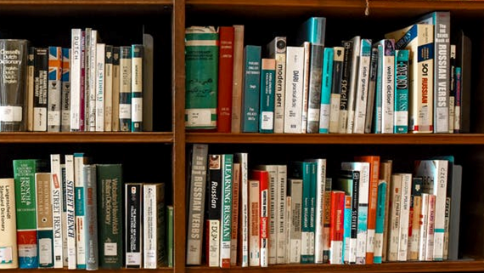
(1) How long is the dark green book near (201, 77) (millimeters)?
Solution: I make the dark green book near (201, 77) about 234 millimeters.
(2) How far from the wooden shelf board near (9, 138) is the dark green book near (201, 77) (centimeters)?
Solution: Estimated: 46.1 centimeters.
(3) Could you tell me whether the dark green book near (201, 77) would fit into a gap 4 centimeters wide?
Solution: Nope
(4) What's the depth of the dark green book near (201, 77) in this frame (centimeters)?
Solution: Maybe 152.9 centimeters.
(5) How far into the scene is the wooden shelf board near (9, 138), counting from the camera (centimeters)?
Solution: That's 150.5 centimeters.
